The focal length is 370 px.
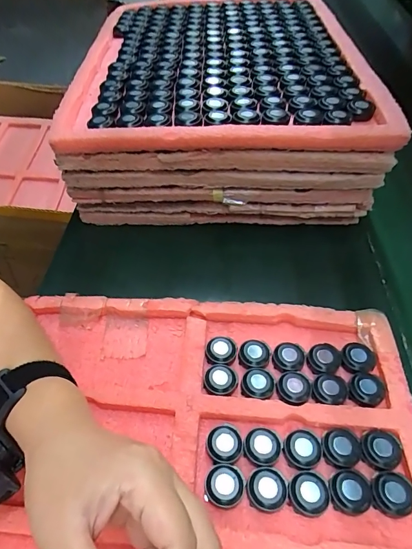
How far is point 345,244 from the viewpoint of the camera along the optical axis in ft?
1.67

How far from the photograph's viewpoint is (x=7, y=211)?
589 millimetres

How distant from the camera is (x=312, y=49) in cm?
55.0

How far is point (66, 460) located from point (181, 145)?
0.32 meters

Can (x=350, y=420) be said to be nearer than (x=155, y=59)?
Yes

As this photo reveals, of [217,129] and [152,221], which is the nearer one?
[217,129]

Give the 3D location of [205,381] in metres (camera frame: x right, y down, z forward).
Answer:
(-0.001, 0.098, 0.334)

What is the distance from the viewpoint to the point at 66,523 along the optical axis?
0.17 m

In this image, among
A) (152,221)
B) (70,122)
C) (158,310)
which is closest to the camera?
(158,310)

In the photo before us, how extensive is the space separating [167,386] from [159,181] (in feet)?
0.79

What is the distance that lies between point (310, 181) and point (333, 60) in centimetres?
20.8

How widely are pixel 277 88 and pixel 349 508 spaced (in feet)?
1.46

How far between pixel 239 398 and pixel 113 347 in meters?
0.13

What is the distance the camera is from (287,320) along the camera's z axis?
383mm

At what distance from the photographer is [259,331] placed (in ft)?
1.27

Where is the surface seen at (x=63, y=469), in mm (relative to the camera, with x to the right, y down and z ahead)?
(-75, 103, 185)

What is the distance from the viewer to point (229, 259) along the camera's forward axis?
52.0 cm

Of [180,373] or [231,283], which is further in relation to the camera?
[231,283]

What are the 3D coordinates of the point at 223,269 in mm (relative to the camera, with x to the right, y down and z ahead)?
(24, -7, 530)

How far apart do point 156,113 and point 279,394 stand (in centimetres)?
32.4

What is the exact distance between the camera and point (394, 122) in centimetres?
40.4

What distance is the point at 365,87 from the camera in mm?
466

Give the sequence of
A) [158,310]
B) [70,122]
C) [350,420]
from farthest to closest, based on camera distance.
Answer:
1. [70,122]
2. [158,310]
3. [350,420]
